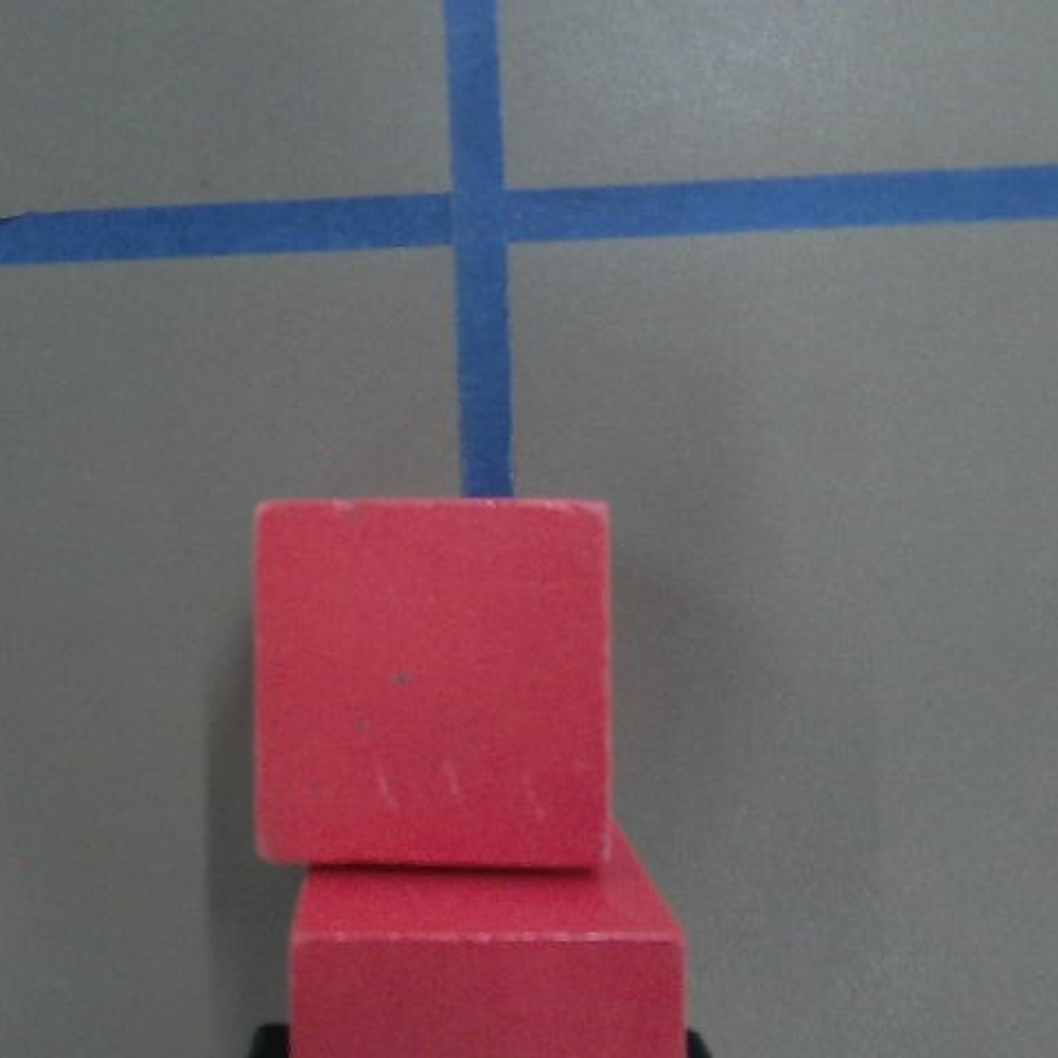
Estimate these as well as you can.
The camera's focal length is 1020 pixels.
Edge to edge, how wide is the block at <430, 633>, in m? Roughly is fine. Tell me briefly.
The real width of the block at <430, 633> is roughly 0.05 m.

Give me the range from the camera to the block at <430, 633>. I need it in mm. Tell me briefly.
From the lens, the block at <430, 633> is about 142 mm away.

